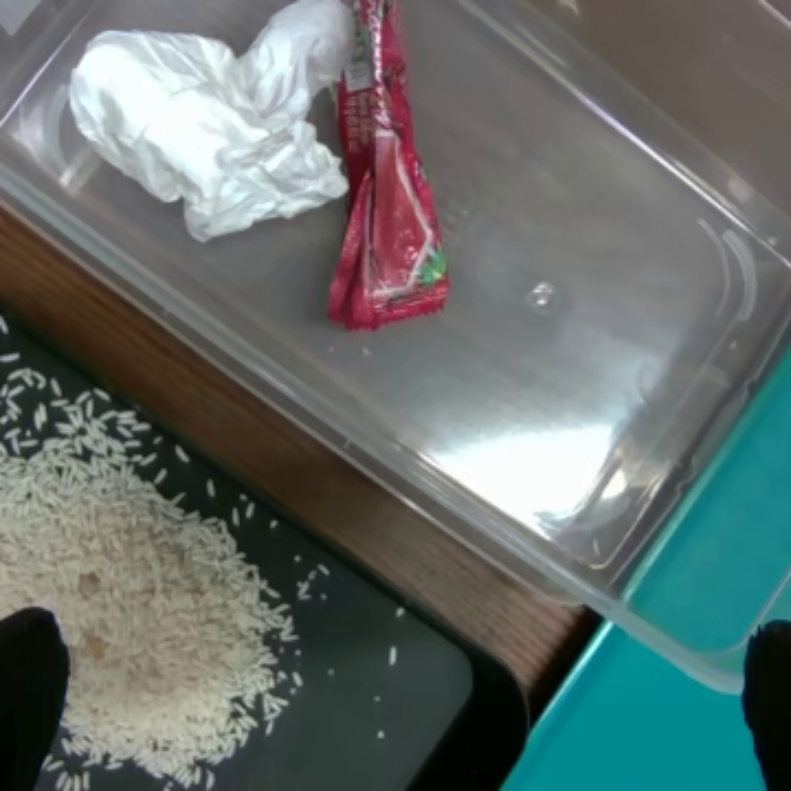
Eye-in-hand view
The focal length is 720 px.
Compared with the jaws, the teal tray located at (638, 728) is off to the right.
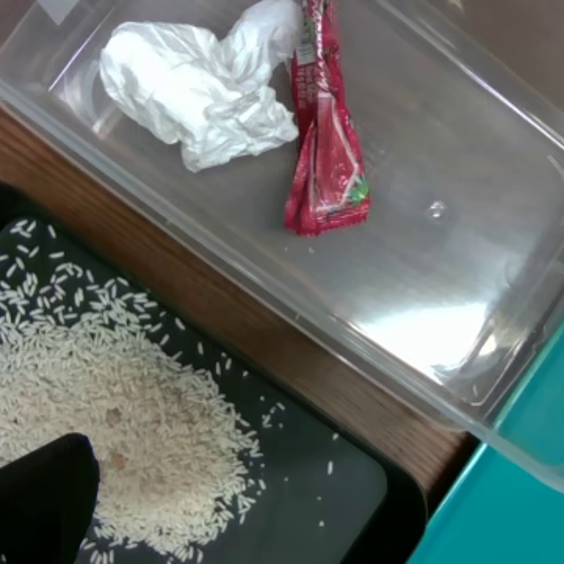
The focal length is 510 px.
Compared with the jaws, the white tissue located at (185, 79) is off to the left.
